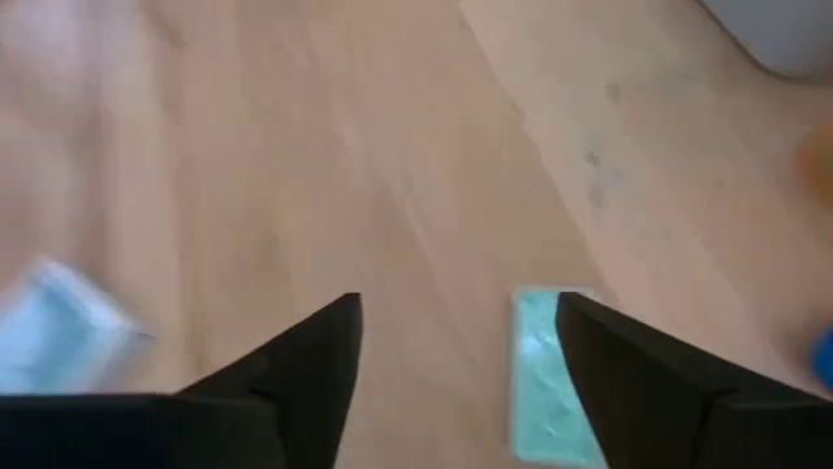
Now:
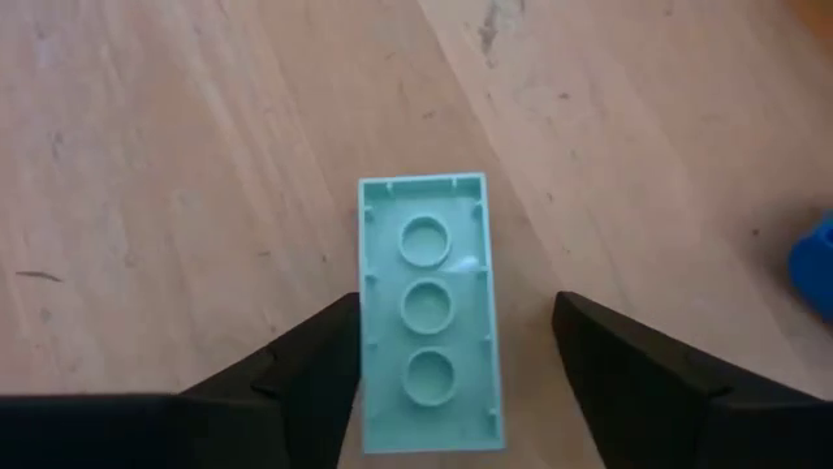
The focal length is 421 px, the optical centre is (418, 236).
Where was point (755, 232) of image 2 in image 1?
[784, 338]
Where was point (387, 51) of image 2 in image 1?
[530, 208]
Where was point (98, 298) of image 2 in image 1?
hidden
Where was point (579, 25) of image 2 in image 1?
[655, 196]
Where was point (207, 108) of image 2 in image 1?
[419, 238]
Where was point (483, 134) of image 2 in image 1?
[593, 263]
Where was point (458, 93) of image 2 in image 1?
[577, 236]
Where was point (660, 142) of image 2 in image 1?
[713, 274]
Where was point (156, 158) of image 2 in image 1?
[389, 267]
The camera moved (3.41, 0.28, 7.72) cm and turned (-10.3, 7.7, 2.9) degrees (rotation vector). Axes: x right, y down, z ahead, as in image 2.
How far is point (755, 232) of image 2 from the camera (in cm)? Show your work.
In image 1: (784, 338)
Lens distortion: small
Without the rotation = (784, 338) rotated by (10.3, -7.7, -2.9) degrees = (691, 239)
Shift in x = 691 - 755 = -64 px
Pixels from centre = 691 - 418 = 273 px
Depth = (focal length * move right - pixels from centre * move ahead) / shift = (421 * 3.41 - 273 * 7.72) / (-64) = (1435.61 - 2107.56) / (-64) = -671.95 / (-64) = 10.5 cm
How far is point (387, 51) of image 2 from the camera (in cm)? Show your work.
In image 1: (530, 208)
Lens distortion: small
Without the rotation = (530, 208) rotated by (10.3, -7.7, -2.9) degrees = (470, 128)
Shift in x = 470 - 387 = 83 px
Pixels from centre = 470 - 418 = 52 px
Depth = (focal length * move right - pixels from centre * move ahead) / shift = (421 * 3.41 - 52 * 7.72) / 83 = (1435.61 - 401.44) / 83 = 1034.17 / 83 = 12.5 cm
